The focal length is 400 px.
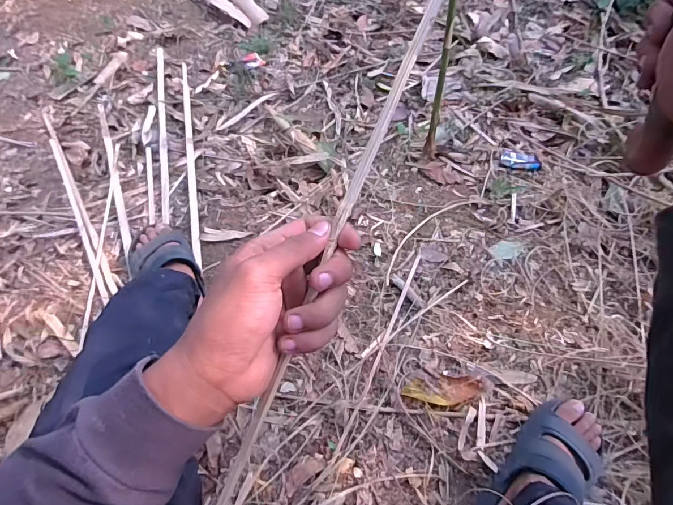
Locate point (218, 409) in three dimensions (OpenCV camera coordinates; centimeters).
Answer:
(-7.1, 9.5, 24.4)

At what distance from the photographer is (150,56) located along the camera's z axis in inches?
47.28

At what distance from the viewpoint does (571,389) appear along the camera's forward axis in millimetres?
710

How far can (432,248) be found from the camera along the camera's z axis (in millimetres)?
838

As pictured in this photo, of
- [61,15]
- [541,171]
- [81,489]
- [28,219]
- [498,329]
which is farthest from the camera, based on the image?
[61,15]

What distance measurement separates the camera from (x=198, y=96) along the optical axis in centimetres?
106.6

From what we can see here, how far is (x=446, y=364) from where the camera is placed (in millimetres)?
734

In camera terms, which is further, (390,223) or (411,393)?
(390,223)

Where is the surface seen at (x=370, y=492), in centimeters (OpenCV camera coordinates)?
(5.2, 37.0, 62.1)

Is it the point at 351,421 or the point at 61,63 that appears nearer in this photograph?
the point at 351,421

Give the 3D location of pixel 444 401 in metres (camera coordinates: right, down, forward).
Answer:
(0.187, 0.258, 0.699)

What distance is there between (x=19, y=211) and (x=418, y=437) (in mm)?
939

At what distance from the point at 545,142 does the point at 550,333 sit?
546 millimetres

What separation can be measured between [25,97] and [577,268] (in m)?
1.43

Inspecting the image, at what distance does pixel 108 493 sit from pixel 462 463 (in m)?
0.57

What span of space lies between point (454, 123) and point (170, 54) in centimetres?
87.8

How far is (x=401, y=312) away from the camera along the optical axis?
78.2 centimetres

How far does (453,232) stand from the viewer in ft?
2.80

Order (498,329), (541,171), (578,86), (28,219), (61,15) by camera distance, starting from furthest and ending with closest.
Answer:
1. (61,15)
2. (578,86)
3. (541,171)
4. (28,219)
5. (498,329)

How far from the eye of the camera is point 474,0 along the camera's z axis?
1.39m

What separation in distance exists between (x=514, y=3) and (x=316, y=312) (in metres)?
1.56

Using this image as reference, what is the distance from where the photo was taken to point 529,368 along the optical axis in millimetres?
729

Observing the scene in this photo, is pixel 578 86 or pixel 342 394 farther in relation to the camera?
pixel 578 86
